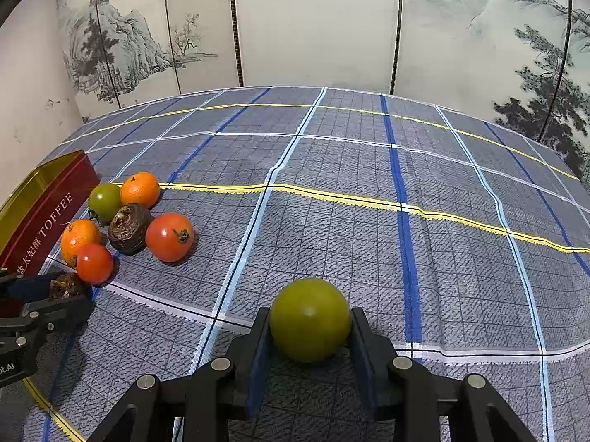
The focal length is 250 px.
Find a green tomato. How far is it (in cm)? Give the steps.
Pixel: (310, 319)
Edge pixels: (269, 325), (350, 317)
Size in pixels = sqrt((350 - 269)**2 + (325 - 317)**2) = 81 px
Actual size ~ 3.3 cm
Distance from the camera = focal length * actual size / size in pixels = 250 * 3.3 / 81 = 10.2 cm
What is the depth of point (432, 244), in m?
0.16
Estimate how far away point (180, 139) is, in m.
0.27
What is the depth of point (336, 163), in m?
0.22
